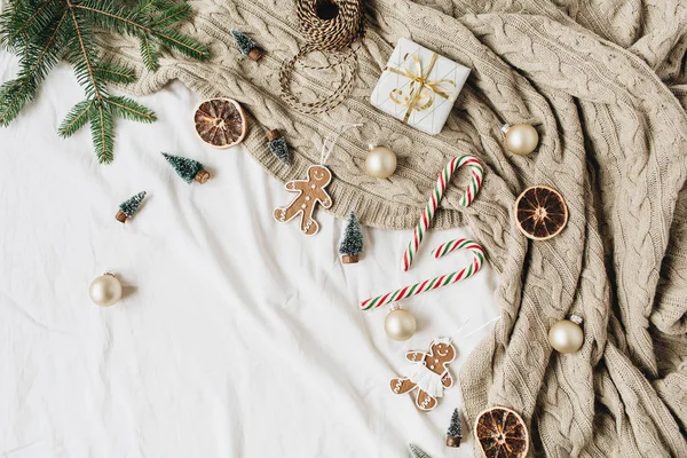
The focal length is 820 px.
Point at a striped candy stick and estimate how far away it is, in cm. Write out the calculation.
Position in the image: (436, 279)
Endpoints: (363, 309), (482, 249)
Span in the image = √((482 - 363)² + (309 - 249)²) = 133 px
Real span ≈ 14.5 cm
Depth = focal length · real span / span in the image = 820 · 14.5 / 133 = 89.4 cm
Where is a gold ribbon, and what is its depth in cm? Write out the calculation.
Position in the image: (418, 86)
Endpoints: (403, 121), (437, 54)
Span in the image = √((437 - 403)² + (121 - 54)²) = 75 px
Real span ≈ 8.3 cm
Depth = focal length · real span / span in the image = 820 · 8.3 / 75 = 90.7 cm
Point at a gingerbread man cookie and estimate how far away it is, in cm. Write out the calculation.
Position in the image: (427, 373)
Endpoints: (416, 404), (449, 339)
Span in the image = √((449 - 416)² + (404 - 339)²) = 73 px
Real span ≈ 7.8 cm
Depth = focal length · real span / span in the image = 820 · 7.8 / 73 = 87.6 cm
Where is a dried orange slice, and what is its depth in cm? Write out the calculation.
Position in the image: (541, 212)
Endpoints: (534, 187), (547, 238)
Span in the image = √((547 - 534)² + (238 - 187)²) = 53 px
Real span ≈ 5.7 cm
Depth = focal length · real span / span in the image = 820 · 5.7 / 53 = 88.2 cm
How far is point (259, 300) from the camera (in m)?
0.885
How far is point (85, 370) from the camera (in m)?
0.880
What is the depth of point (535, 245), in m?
0.886
